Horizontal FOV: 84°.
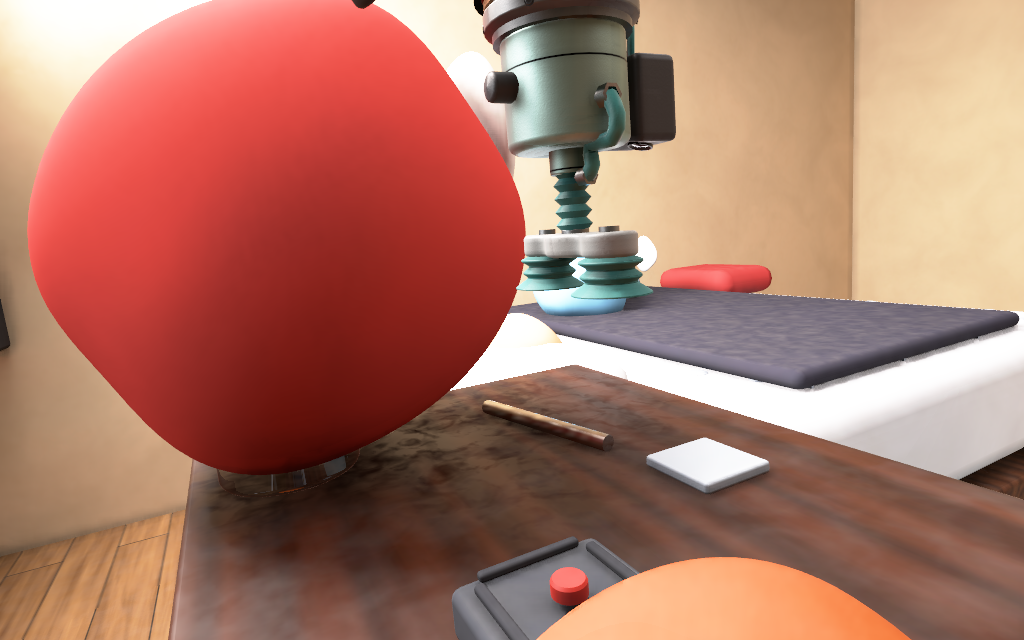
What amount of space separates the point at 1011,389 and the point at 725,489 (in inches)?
58.59

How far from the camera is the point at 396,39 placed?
1.381ft

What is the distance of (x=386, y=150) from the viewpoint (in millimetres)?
364

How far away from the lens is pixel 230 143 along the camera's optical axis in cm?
34.0

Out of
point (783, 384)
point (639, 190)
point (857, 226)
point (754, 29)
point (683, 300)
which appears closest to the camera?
point (783, 384)

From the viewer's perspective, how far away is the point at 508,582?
0.285 meters

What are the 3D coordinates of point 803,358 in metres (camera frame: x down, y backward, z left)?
(0.087, -1.276, -0.659)

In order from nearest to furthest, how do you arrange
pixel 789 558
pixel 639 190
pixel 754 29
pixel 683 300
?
pixel 789 558, pixel 683 300, pixel 639 190, pixel 754 29

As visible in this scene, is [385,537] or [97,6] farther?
[97,6]

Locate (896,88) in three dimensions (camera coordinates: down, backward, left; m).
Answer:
(-1.432, -3.493, -2.378)

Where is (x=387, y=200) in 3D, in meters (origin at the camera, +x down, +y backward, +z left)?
(-0.076, -0.361, 0.080)

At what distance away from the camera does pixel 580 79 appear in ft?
0.696

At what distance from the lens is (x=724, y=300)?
2.236 m

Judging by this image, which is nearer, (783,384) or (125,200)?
(125,200)

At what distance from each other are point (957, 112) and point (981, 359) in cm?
263.1

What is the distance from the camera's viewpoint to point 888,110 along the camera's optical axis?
3.551 metres

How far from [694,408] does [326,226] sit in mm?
445

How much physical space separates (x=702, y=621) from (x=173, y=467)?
2.462 m

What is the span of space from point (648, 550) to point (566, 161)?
0.255 m

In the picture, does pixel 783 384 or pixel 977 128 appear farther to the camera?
pixel 977 128

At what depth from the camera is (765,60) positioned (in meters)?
3.325

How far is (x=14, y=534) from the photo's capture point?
192.9 centimetres

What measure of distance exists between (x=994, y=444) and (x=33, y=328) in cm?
287.4
